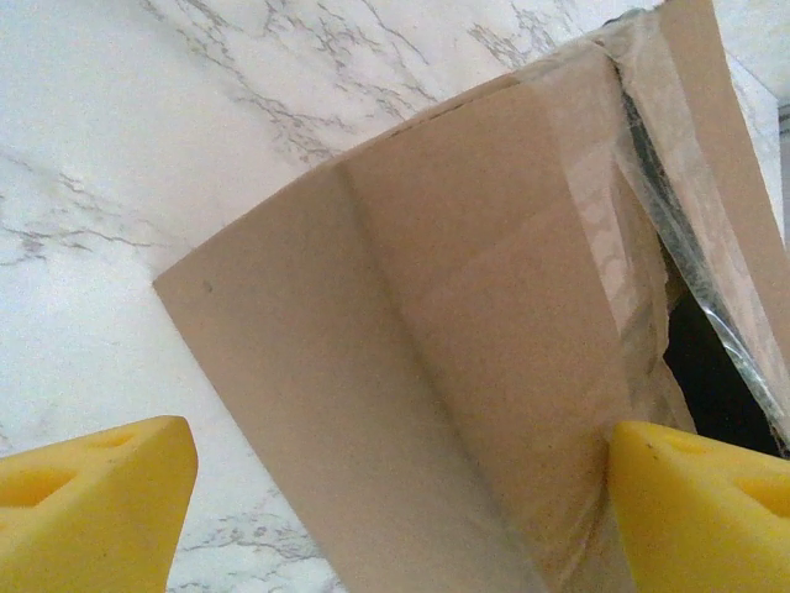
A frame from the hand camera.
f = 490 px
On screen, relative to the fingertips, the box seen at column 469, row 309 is higher.
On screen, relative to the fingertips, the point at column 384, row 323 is higher.
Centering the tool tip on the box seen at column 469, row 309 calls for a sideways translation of 0.011m to the right.
